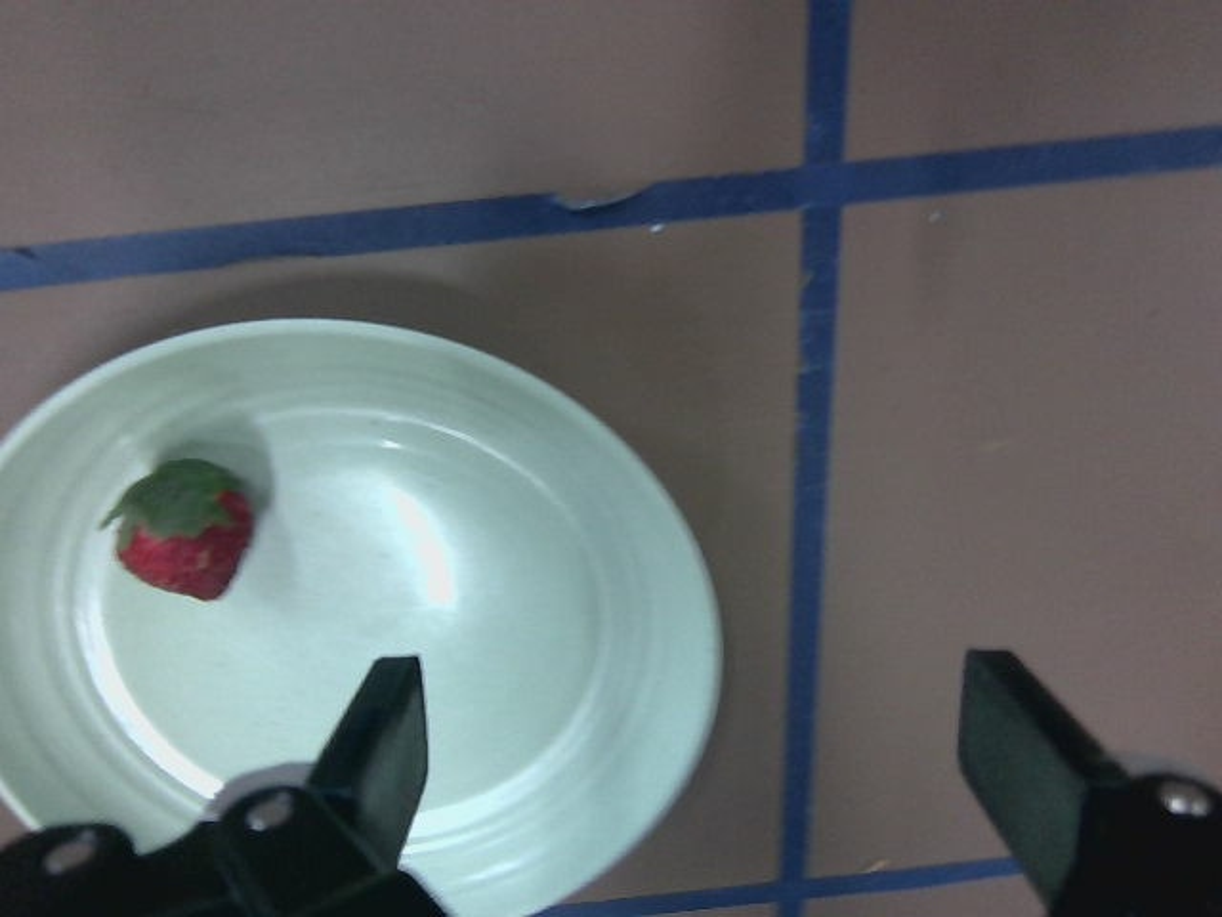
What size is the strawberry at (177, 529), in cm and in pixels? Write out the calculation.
True span ≈ 3.2 cm
Opposite edges: (150, 584), (211, 462)
Span in the image = √((211 - 150)² + (584 - 462)²) = 136 px
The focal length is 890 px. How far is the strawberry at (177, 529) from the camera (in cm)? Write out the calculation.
Distance from the camera = focal length · true span / span in the image = 890 · 3.2 / 136 = 20.9 cm
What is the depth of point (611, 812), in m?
0.27
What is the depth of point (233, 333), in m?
0.19
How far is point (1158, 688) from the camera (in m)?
0.28
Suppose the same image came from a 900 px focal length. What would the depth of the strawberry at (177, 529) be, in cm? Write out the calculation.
Distance from the camera = focal length · true span / span in the image = 900 · 3.2 / 136 = 21.2 cm
